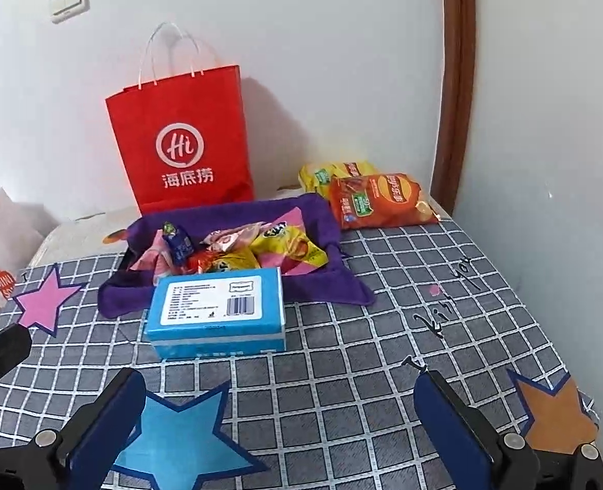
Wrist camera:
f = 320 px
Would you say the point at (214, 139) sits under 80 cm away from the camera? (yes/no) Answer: Yes
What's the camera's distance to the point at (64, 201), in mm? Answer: 604
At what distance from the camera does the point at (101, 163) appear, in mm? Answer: 585
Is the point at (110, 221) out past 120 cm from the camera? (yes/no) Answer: No
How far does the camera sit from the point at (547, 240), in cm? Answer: 45.6
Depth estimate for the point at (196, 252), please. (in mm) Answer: 468
